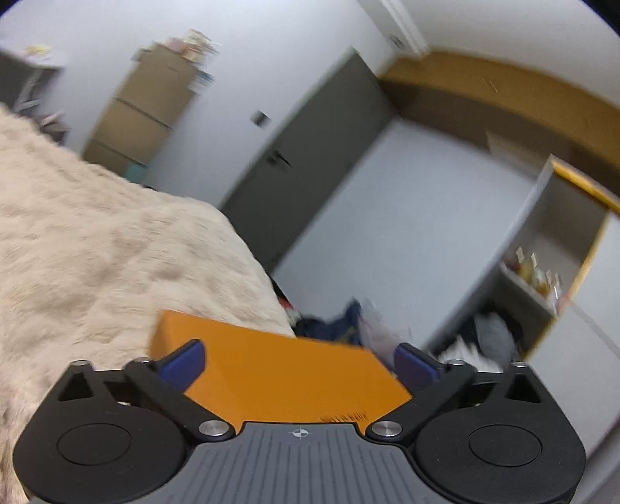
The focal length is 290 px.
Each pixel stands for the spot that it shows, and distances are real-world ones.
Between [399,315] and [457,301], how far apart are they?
0.389 m

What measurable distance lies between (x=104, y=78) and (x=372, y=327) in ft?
7.022

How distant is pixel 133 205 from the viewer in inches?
29.54

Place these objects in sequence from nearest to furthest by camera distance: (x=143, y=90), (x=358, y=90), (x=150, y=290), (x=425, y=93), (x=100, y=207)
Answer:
(x=150, y=290)
(x=100, y=207)
(x=143, y=90)
(x=425, y=93)
(x=358, y=90)

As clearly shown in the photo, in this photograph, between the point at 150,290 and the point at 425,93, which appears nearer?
the point at 150,290

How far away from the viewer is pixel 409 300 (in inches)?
69.22

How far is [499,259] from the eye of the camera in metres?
1.079

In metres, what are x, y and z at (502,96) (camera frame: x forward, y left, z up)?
(1.184, -1.233, 1.111)

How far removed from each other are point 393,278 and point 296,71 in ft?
5.328

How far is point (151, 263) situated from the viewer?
452 mm

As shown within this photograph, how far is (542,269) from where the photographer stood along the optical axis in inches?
47.87

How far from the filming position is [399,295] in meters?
1.811

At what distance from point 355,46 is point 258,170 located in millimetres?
1305

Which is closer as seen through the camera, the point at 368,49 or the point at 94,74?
the point at 94,74

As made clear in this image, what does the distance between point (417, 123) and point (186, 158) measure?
1913mm

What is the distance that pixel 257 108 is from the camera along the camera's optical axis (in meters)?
1.746

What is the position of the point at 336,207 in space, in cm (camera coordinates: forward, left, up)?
(240.9, -30.5, 60.3)

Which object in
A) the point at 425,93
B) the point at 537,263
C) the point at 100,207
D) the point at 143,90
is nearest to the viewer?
the point at 100,207

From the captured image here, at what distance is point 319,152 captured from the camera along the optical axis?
7.020ft

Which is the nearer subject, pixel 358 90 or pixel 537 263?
pixel 537 263

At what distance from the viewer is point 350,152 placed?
226.7cm

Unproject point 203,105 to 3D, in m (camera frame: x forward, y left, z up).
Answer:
(1.565, 0.629, 1.116)

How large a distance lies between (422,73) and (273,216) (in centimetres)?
167.2
